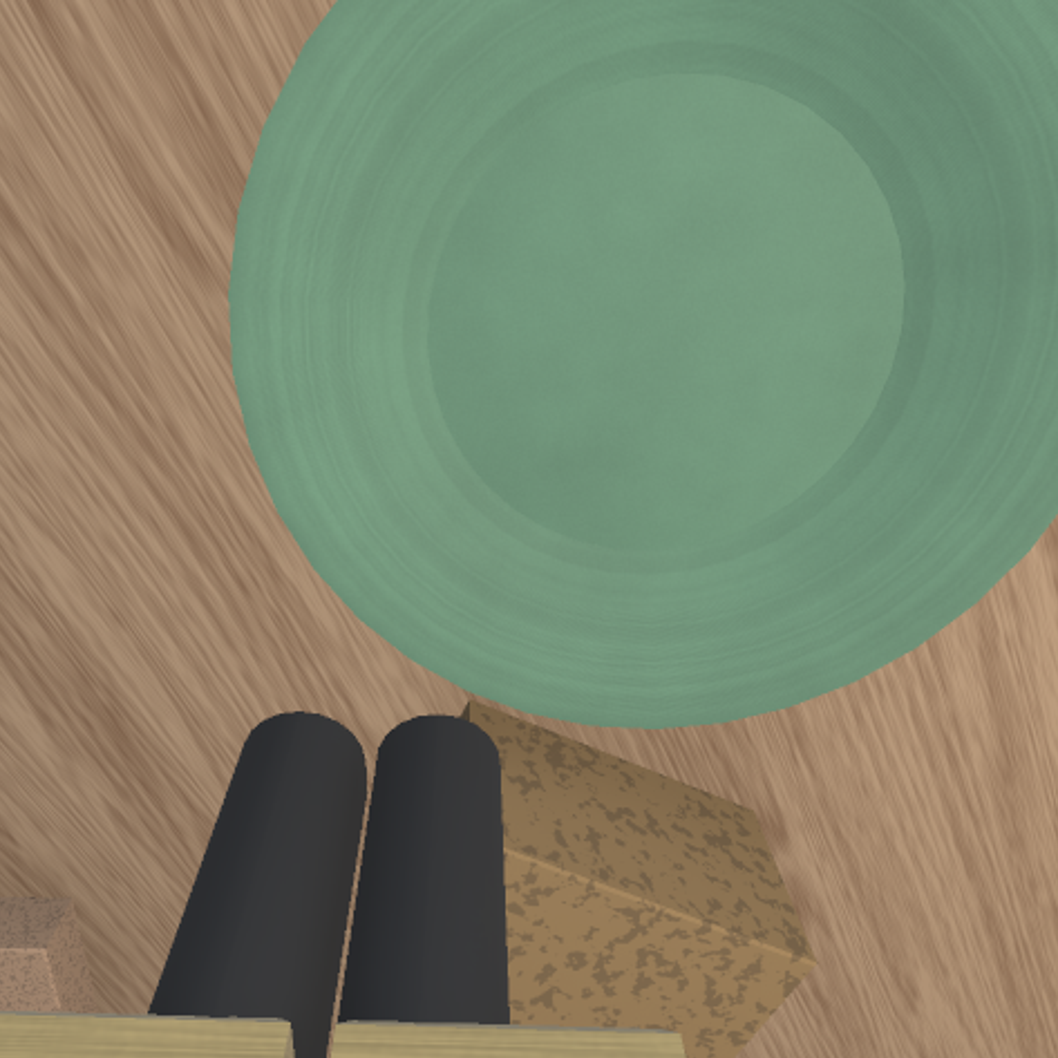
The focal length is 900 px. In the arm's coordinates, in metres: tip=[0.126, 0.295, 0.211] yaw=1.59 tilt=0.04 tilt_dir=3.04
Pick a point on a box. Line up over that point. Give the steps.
Box: at (636, 898)
Going straight down, the gripper lands at: (427, 414)
Gap right in the picture ≈ 0.052 m
Gap up in the picture ≈ -0.105 m
Picture right, in the arm's axes = (cos(yaw), sin(yaw)) = (cos(1.59), sin(1.59)) = (-0.019, 1.000)
Picture up, in the arm's axes = (-sin(yaw), cos(yaw)) = (-1.000, -0.019)
Move = gap right · picture right + gap up · picture up = 0.052 · (-0.019, 1.000) + (-0.105) · (-1.000, -0.019) = (0.104, 0.054) m
Goal = tip + move = (0.126, 0.295) + (0.104, 0.054) = (0.230, 0.349) m
Distance to move = √(0.104² + 0.054²) = 0.117 m
Lined up before the move (within 0.02 m)? 0.117 ≥ 0.02, so no
